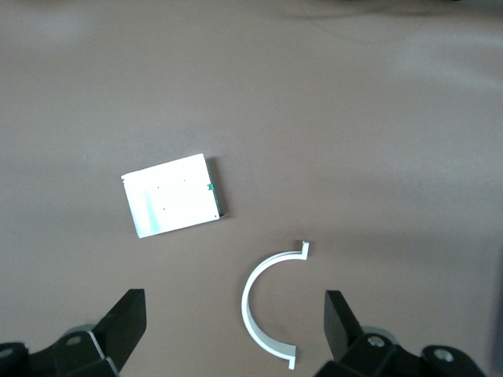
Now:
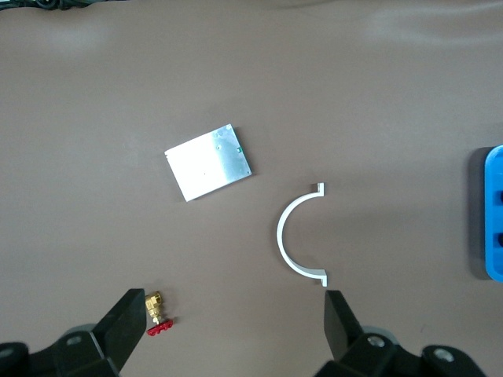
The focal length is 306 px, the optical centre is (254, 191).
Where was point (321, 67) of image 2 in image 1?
[331, 97]
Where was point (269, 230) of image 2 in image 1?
[235, 286]
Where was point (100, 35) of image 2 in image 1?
[75, 27]
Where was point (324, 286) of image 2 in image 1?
[291, 369]
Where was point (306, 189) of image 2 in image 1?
[289, 245]
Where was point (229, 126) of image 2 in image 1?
[201, 155]
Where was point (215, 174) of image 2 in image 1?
[178, 211]
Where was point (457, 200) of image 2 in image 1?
[485, 294]
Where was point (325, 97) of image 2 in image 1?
[330, 136]
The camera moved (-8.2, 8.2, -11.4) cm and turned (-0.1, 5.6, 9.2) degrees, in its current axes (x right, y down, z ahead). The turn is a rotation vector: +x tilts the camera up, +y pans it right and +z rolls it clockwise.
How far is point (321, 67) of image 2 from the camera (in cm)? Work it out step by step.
Match in image 1: (331, 97)
Lens distortion: small
With the camera's turn undone = (331, 97) rotated by (0.1, -5.6, -9.2) degrees = (284, 89)
Shift in x = 284 - 321 = -37 px
Pixels from centre = 284 - 254 = 30 px
Depth = (focal length * move right - pixels from centre * move ahead) / shift = (306 * (-8.2) - 30 * (-11.4)) / (-37) = (-2509.2 - (-342)) / (-37) = -2167.2 / (-37) = 58.6 cm
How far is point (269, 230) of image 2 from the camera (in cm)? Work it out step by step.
Match in image 1: (235, 286)
Lens distortion: small
With the camera's turn undone = (235, 286) rotated by (0.1, -5.6, -9.2) degrees = (220, 290)
Shift in y = 290 - 230 = 60 px
Pixels from centre = 290 - 191 = 99 px
Depth = (focal length * move down - pixels from centre * move ahead) / shift = (306 * 8.2 - 99 * (-11.4)) / 60 = (2509.2 - (-1128.6)) / 60 = 3637.8 / 60 = 60.6 cm
